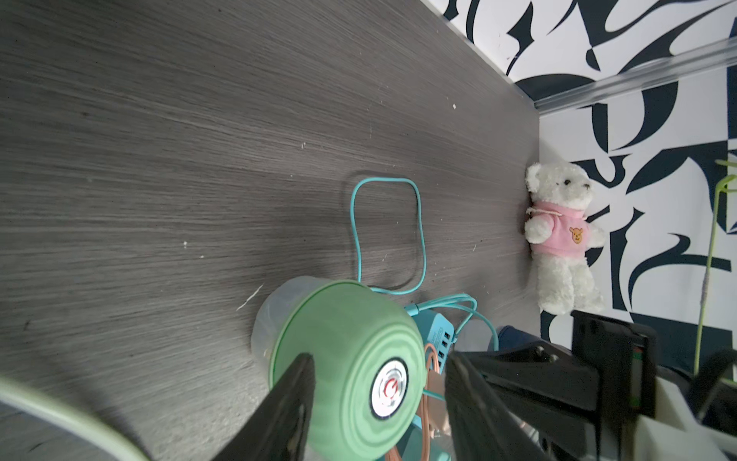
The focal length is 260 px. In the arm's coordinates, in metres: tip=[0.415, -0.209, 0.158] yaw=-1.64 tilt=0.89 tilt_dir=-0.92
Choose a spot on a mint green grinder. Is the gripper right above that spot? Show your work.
Mint green grinder: pixel (328, 319)
Where the gripper would land: (319, 337)
Gap right in the image ≈ 0.007 m
Gap up in the image ≈ 0.006 m
Image right, in the arm's axes = (cos(yaw), sin(yaw)) = (cos(-1.64), sin(-1.64)) = (-0.069, -0.998)
Image up, in the arm's axes = (-sin(yaw), cos(yaw)) = (0.998, -0.069)
Move = gap right * image right + gap up * image up = 0.007 * (-0.069, -0.998) + 0.006 * (0.998, -0.069) = (0.006, -0.007) m
Goal = tip + move = (0.415, -0.209) + (0.006, -0.007) = (0.421, -0.216) m
Length of the move = sqrt(0.006^2 + (-0.007)^2) = 0.009 m
Lined up (within 0.02 m)? 0.009 < 0.02, so yes
